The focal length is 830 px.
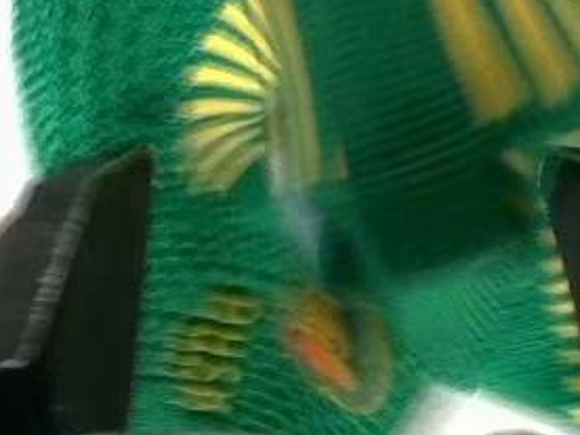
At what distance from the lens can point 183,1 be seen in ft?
0.33

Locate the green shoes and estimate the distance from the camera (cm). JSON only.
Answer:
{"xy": [423, 36], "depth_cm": 10.4}

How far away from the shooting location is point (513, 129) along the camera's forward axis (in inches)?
4.26

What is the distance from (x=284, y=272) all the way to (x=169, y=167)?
0.02 metres

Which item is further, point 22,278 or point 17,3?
point 17,3

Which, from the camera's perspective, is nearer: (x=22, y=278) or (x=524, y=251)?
(x=22, y=278)

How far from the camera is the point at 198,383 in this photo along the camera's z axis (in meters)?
0.13

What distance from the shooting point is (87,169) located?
3.51 inches

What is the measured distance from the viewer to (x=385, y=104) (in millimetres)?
106

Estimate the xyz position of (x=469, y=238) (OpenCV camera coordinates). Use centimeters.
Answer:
(2.4, 0.3, 11.2)

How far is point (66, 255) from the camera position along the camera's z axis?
0.241 feet

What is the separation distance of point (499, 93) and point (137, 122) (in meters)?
0.05

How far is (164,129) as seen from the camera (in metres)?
0.11

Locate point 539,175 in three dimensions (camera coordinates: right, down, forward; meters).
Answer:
(0.033, -0.006, 0.109)

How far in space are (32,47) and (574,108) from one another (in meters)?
0.07

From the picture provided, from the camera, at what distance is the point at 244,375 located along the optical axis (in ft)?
0.42
